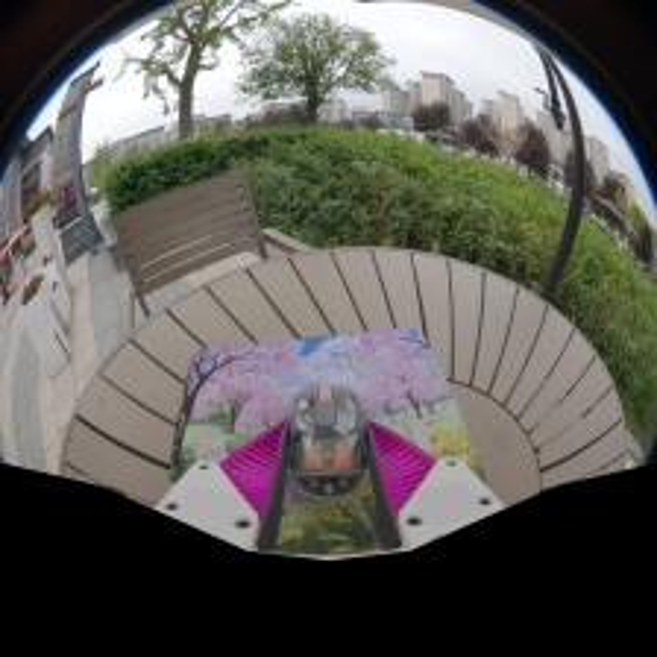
(1) Give the depth of point (x=253, y=379) relative to the camera. (in cm) Leave out the unit.
Solution: 25.3
(2) Is point (x=403, y=397) farther from the camera than point (x=379, y=329)? Return a boolean.
Solution: False
(3) how far between point (x=491, y=385) and point (x=253, y=379)
(in cm) Leave out the unit.
Solution: 26.0
(4) distance from camera to point (x=218, y=332) in cm? Leave out the unit.
Solution: 30.4
(5) Point (x=420, y=438) or point (x=476, y=341), which one's closer?
Solution: point (x=420, y=438)
(6) How far from point (x=218, y=332) is point (x=476, y=341) in cm? Leave out the unit.
Solution: 33.0
(7) What's the distance to point (x=491, y=385) from the camera position in cm? Leave out the unit.
Solution: 24.1
